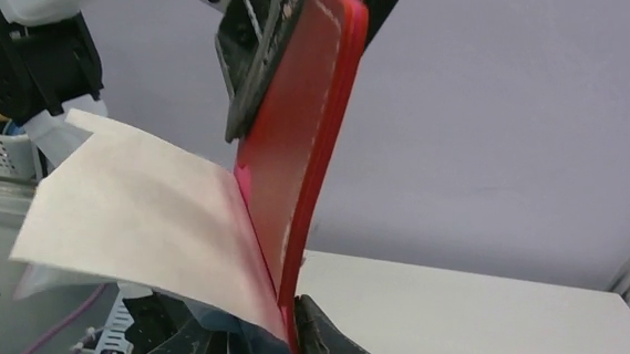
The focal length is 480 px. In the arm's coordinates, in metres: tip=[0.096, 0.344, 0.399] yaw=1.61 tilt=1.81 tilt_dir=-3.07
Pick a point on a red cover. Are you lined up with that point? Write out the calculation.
Red cover: pixel (300, 115)
Where the gripper would land if it went straight down: (259, 303)
Offset right in the image ~ 0.001 m
Offset up in the image ~ -0.001 m
Image right, in the arm's axes = (cos(yaw), sin(yaw)) = (cos(1.61), sin(1.61)) = (-0.039, 0.999)
Image up, in the arm's axes = (-sin(yaw), cos(yaw)) = (-0.999, -0.039)
Move = offset right * image right + offset up * image up = 0.001 * (-0.039, 0.999) + (-0.001) * (-0.999, -0.039) = (0.001, 0.001) m
Goal = tip + move = (0.096, 0.344) + (0.001, 0.001) = (0.097, 0.345) m
Length of the move = sqrt(0.001**2 + 0.001**2) = 0.001 m
Lined up (within 0.02 m)? 0.001 < 0.02, so yes
